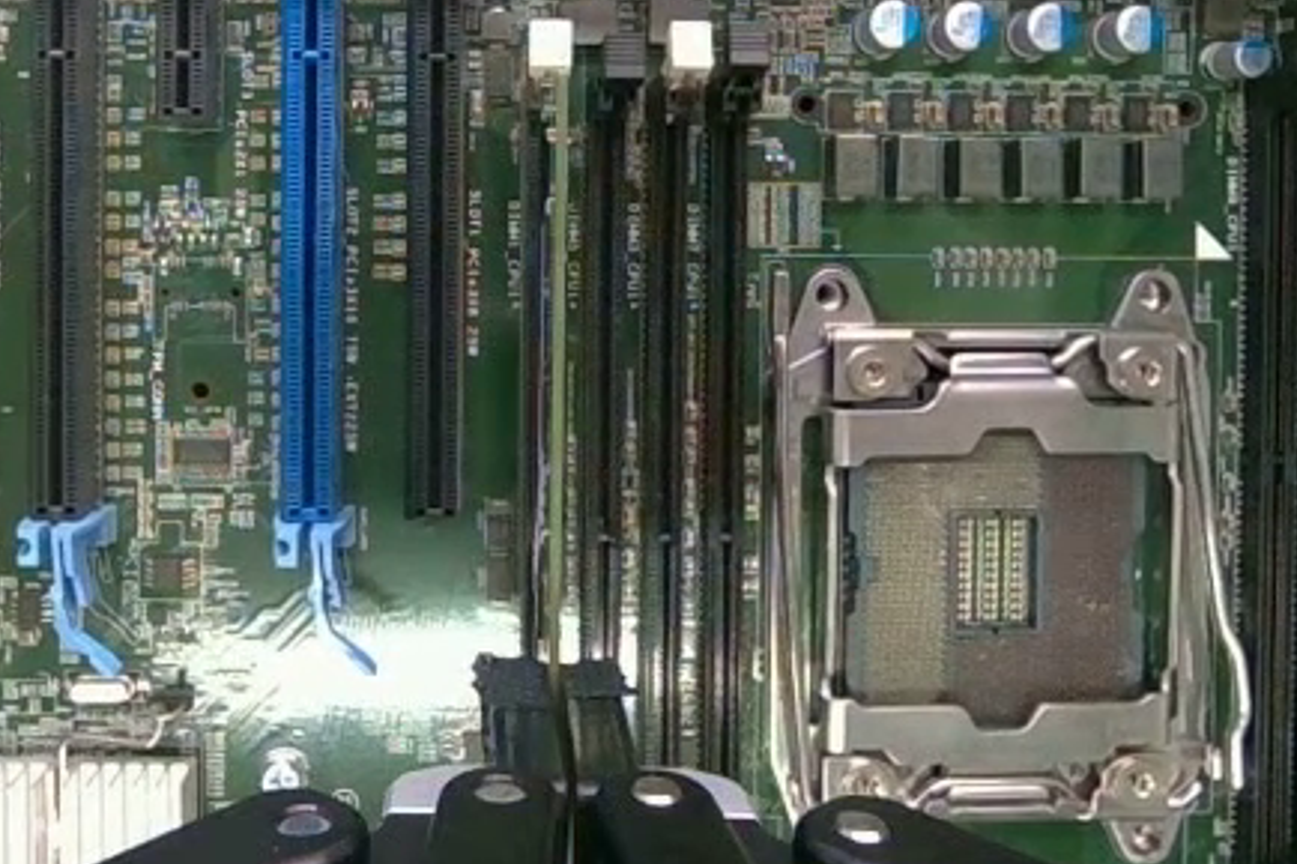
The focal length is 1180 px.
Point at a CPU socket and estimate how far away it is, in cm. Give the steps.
Location: (990, 521)
Edges: (1007, 330), (1007, 817)
Apparent size = 817 − 330 = 487 px
True size ≈ 8.3 cm
Depth = focal length × true size / apparent size = 1180 × 8.3 / 487 = 20.1 cm
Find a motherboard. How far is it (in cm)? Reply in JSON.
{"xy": [407, 213], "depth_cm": 19.7}
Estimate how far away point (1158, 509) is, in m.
0.200
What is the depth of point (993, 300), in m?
0.201
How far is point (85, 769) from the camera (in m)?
0.194
